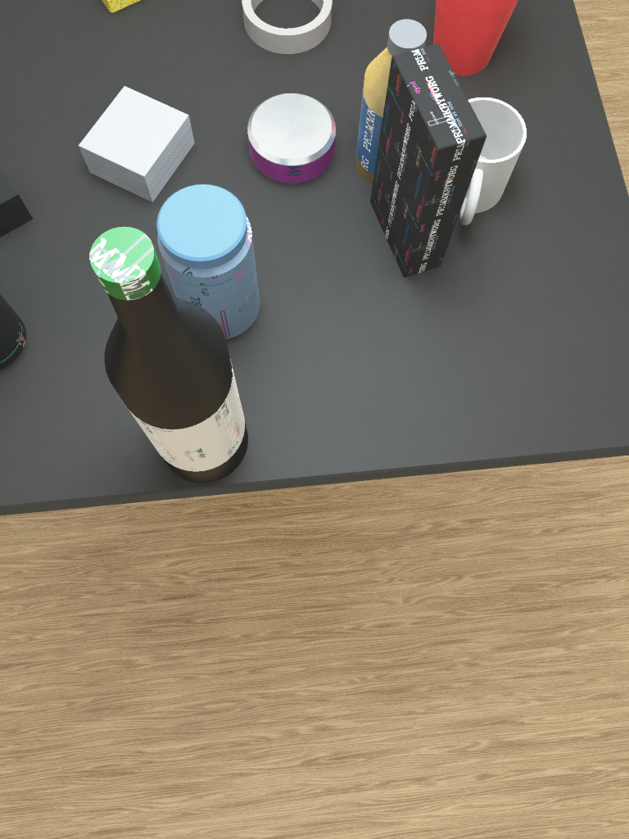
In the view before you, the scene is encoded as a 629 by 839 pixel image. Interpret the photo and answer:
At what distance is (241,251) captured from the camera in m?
0.54

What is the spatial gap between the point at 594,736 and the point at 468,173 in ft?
3.87

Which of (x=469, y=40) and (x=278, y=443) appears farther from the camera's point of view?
(x=469, y=40)

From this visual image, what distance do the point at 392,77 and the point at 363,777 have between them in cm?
118.8

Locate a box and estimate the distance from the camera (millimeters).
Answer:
[138,143], 668 millimeters

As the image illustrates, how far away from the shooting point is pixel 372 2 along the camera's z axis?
0.78 meters

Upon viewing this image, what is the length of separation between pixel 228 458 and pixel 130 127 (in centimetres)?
33.9

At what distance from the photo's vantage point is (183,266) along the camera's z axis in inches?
21.17

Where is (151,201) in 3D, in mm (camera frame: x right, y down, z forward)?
(-159, -212, 694)

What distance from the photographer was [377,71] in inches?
23.54

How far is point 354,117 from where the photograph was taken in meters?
0.73

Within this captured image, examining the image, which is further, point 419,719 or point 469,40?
point 419,719

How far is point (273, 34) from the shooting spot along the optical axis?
0.74m

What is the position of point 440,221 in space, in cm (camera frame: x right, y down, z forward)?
(10.5, -16.6, 59.9)

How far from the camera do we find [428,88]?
520 millimetres

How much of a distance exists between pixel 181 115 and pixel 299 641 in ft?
3.30

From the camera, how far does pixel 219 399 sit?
46.0 centimetres

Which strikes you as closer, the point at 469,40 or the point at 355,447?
the point at 355,447
